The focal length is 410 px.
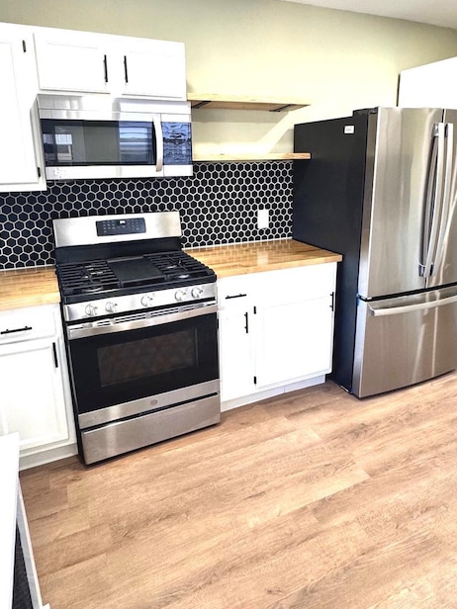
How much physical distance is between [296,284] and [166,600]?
1.66 metres

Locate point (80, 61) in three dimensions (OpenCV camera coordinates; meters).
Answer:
(-0.73, -1.21, 1.92)

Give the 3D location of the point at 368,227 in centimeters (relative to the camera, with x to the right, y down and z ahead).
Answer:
(83, -46, 240)

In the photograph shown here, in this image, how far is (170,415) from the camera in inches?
93.1

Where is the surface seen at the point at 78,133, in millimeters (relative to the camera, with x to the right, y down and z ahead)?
(-750, -856, 1978)

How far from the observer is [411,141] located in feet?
7.52

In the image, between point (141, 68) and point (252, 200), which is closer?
point (141, 68)

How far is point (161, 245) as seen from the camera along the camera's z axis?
2650 mm

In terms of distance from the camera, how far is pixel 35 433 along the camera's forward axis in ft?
7.07

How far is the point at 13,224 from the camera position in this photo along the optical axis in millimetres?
2347

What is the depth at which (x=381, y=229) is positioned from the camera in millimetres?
2420

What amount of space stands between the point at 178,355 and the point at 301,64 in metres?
2.18

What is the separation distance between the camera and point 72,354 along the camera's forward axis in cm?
202

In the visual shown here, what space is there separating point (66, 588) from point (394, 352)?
2.15m

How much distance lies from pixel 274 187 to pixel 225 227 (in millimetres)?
496

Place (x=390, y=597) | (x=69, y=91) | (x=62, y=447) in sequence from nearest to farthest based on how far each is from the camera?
(x=390, y=597)
(x=69, y=91)
(x=62, y=447)

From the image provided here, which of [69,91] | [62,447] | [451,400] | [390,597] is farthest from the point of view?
[451,400]

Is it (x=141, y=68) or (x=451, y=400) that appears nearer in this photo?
(x=141, y=68)

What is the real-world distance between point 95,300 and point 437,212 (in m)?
2.07

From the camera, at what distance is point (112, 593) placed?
165cm

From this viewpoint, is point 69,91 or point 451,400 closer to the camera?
point 69,91

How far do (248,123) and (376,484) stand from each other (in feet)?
7.59

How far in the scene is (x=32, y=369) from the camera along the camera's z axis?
205 cm
